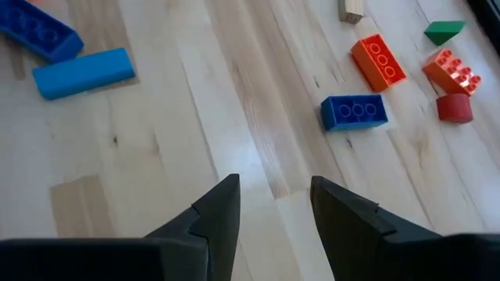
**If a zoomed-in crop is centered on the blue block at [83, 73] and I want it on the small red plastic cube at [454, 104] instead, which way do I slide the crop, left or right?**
Right

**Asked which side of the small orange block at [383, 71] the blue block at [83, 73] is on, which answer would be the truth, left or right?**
Left

